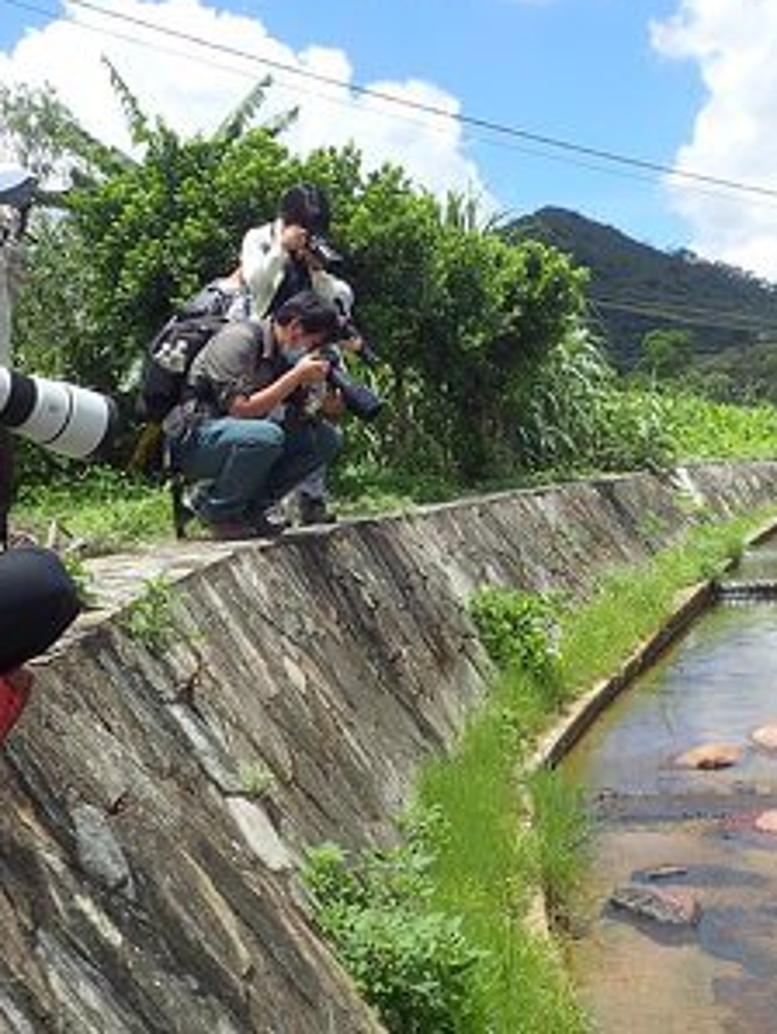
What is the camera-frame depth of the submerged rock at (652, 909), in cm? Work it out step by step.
Edge pixels: (610, 895), (698, 915)
Actual size across the line of sight ≈ 37.7 cm
Apparent size = √((698 − 610)² + (915 − 895)²) = 90 px
Focal length ≈ 1510 px
Distance = focal length × actual size / apparent size = 1510 × 37.7 / 90 = 632.5 cm
